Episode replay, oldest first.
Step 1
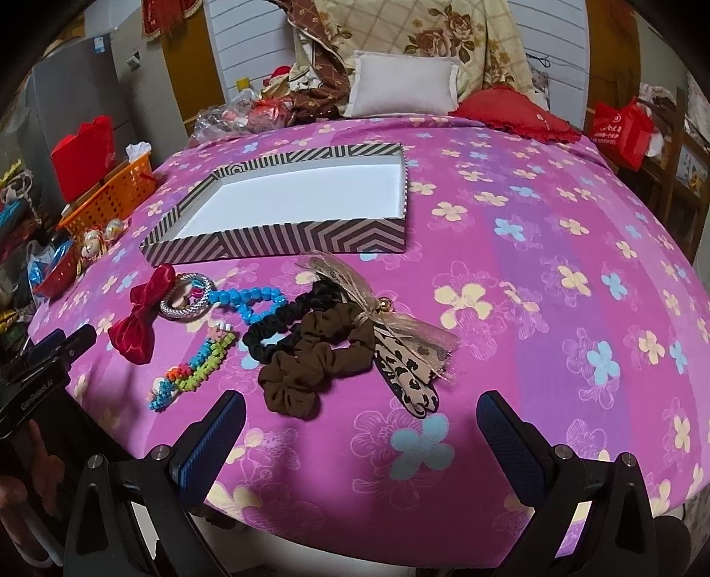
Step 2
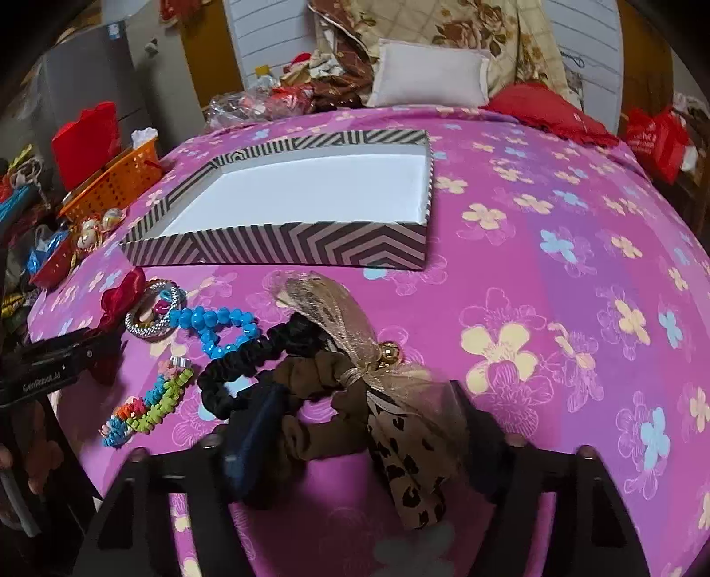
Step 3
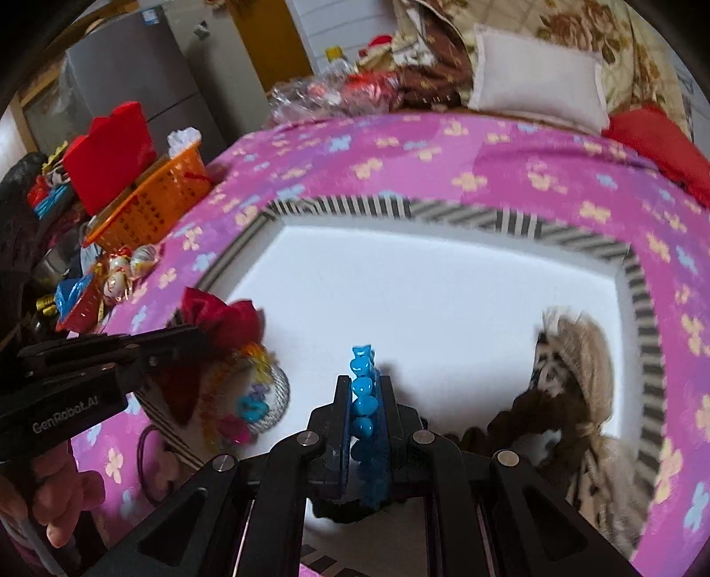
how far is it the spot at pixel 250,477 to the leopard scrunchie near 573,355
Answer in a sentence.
Going straight from the spot at pixel 250,477 to the leopard scrunchie near 573,355 covers 13.8 cm.
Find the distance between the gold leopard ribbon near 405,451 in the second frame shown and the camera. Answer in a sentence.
Measured from the camera, the gold leopard ribbon near 405,451 in the second frame shown is 9.2 cm away.
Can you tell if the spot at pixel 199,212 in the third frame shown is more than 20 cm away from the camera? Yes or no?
yes
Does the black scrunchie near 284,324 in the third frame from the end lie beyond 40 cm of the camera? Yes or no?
no
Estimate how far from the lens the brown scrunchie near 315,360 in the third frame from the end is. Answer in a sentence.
The z-distance from the camera to the brown scrunchie near 315,360 in the third frame from the end is 16.2 cm.
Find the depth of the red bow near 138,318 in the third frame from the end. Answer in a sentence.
The camera sees the red bow near 138,318 in the third frame from the end at a depth of 21.0 cm.
